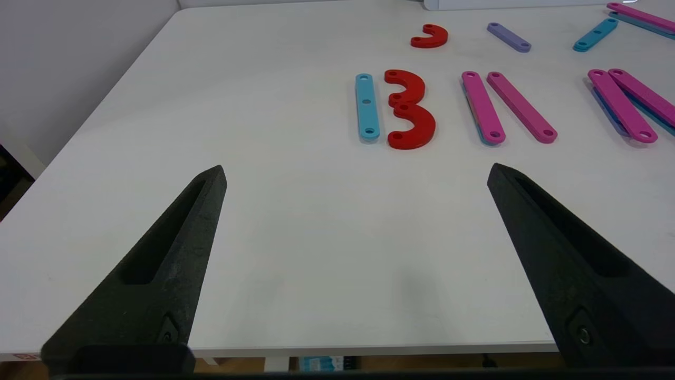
(1) How far is it from the surface at (56, 182) over to the surface at (210, 141)?
Solution: From the surface at (56, 182) to the surface at (210, 141) it is 5.7 inches.
(2) How far is it from the surface at (612, 167) over to the surface at (210, 54)?
Solution: From the surface at (612, 167) to the surface at (210, 54) it is 19.4 inches.
(3) How far is it from the surface at (452, 282) over to the surface at (596, 81)?
Solution: From the surface at (452, 282) to the surface at (596, 81) it is 12.0 inches.
